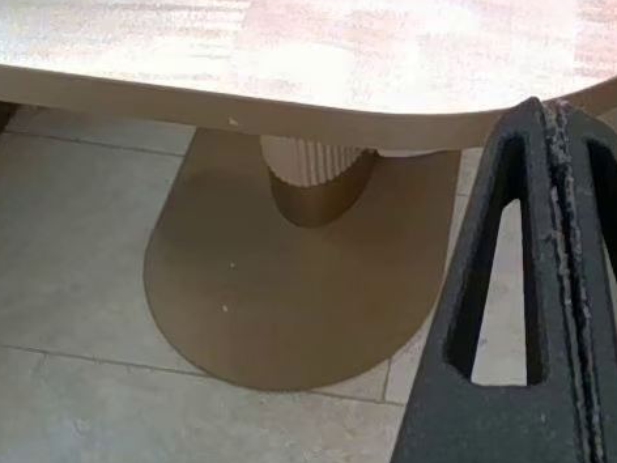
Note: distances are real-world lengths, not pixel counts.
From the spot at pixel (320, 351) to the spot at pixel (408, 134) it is 75.4 cm.
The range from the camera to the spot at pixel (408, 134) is 30.6 cm.
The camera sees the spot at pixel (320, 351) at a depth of 103.8 cm.
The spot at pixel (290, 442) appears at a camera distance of 98.9 cm.
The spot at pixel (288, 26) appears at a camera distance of 33.0 cm.
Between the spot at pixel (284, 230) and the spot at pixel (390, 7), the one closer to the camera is the spot at pixel (390, 7).
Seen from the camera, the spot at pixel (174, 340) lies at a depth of 107.3 cm.
